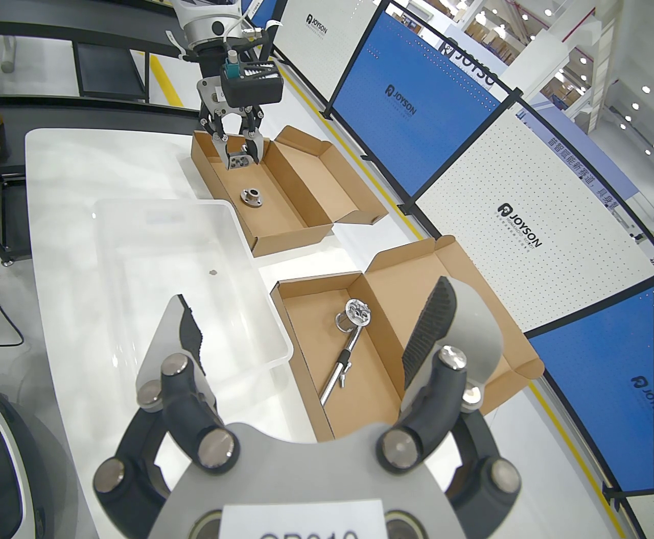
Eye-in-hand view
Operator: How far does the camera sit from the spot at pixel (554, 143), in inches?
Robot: around 60.4 inches
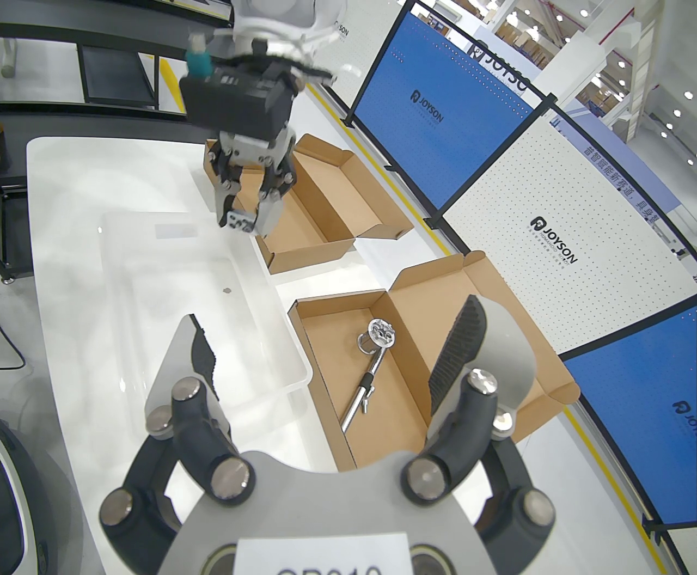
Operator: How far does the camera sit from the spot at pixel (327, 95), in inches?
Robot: around 107.8 inches
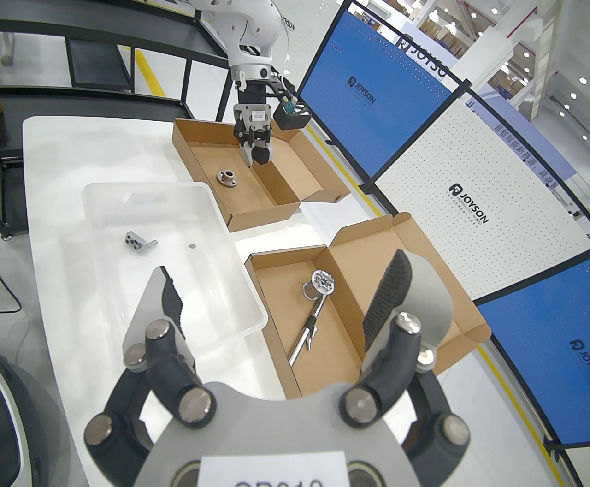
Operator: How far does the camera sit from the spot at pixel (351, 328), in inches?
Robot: around 19.3 inches
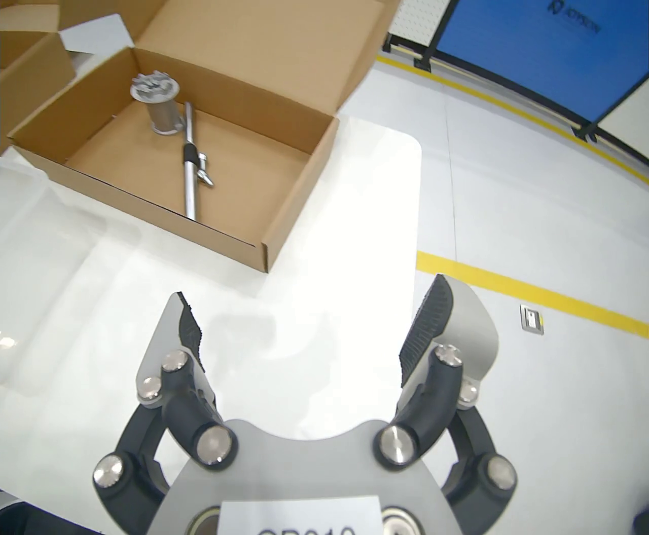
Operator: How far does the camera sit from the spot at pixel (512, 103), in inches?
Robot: around 64.8 inches
